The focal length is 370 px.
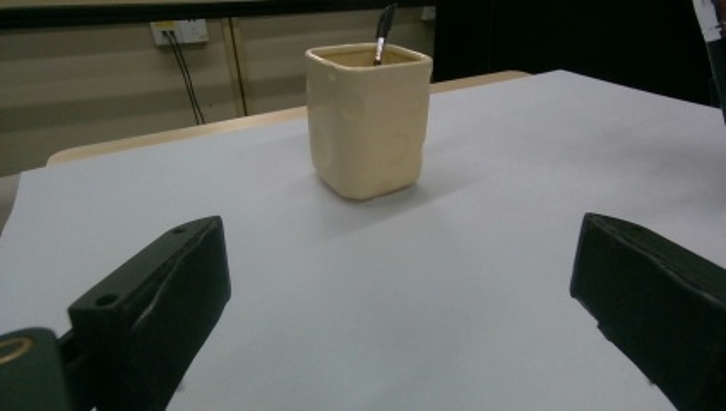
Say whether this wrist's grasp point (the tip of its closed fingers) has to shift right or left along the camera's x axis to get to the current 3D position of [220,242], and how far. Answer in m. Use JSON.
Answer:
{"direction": "left", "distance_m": 0.043}

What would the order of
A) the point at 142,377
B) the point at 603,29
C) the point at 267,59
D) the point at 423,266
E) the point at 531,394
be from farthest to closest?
1. the point at 267,59
2. the point at 603,29
3. the point at 423,266
4. the point at 531,394
5. the point at 142,377

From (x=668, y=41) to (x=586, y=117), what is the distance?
2.203 ft

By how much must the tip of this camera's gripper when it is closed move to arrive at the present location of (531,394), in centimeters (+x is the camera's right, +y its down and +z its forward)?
(7.0, 8.2, 6.1)

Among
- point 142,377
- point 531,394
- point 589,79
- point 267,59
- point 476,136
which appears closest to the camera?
point 142,377

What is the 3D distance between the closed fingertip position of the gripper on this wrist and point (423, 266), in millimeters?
141

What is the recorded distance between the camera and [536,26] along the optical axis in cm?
124.3

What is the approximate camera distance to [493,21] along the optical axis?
1.421 metres

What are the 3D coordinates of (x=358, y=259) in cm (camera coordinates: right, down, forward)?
(-0.3, 3.6, 25.2)

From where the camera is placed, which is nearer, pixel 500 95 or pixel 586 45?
pixel 500 95

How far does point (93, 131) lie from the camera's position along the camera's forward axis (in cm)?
124.1

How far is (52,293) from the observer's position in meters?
0.225

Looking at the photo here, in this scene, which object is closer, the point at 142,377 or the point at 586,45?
the point at 142,377

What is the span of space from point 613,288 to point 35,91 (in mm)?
1514

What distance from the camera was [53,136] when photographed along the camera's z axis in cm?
118.8

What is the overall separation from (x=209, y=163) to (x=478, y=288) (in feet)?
0.908

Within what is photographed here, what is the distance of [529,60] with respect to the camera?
4.292 ft

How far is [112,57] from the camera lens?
1.177m

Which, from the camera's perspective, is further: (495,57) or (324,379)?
(495,57)

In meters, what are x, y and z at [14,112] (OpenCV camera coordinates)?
(-1.050, -0.281, 1.110)

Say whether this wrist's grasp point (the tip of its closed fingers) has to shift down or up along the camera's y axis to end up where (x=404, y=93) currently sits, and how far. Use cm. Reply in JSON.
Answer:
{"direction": "up", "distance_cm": 8.9}

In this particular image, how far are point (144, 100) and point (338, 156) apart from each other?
1279 mm

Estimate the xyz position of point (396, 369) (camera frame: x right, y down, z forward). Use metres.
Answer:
(0.016, 0.082, 0.186)

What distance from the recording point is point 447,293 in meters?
0.228

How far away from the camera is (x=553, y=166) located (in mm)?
367

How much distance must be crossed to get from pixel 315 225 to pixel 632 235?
227mm

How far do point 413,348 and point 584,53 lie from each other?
123.0cm
